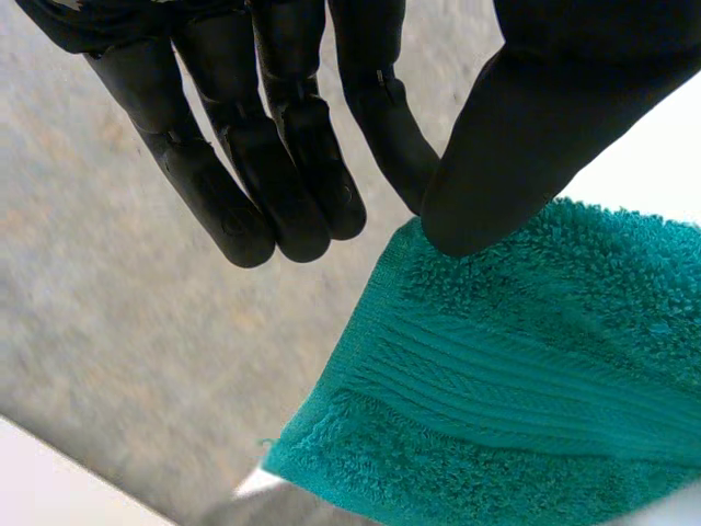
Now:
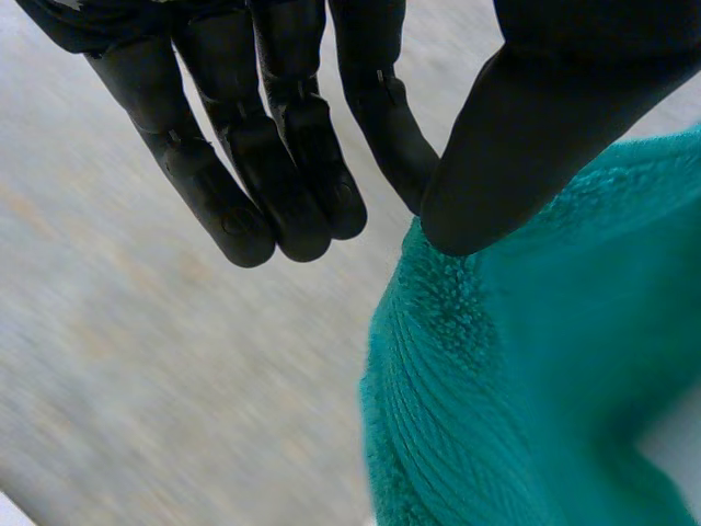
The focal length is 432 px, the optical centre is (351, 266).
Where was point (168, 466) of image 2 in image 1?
[116, 343]
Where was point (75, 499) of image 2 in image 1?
[21, 378]
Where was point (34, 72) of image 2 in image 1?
out of view
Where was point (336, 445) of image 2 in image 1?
[289, 315]
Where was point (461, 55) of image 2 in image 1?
out of view
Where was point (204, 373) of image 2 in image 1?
[142, 248]
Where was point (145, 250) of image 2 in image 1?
[52, 111]
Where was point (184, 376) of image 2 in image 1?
[120, 252]
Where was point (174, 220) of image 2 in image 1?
[83, 75]
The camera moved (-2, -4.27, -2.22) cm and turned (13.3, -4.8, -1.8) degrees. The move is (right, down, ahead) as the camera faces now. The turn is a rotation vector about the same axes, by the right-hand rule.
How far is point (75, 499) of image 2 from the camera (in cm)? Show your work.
Match in image 1: (21, 378)
Lens distortion: small
Without the rotation = (21, 378) rotated by (-13.3, 4.8, 1.8) degrees = (45, 473)
Parallax in x = 45 - 75 = -30 px
Pixels from centre = 45 - 351 = -306 px
Depth = (focal length × move right - pixels from centre × move ahead) / parallax = (432 × (-2) - (-306) × (-2.22)) / (-30) = (-864 - 679.32) / (-30) = -1543.32 / (-30) = 51.4 cm
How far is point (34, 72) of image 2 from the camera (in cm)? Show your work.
Match in image 1: out of view, so can't triangulate
Estimated depth ≈ 51.4 cm
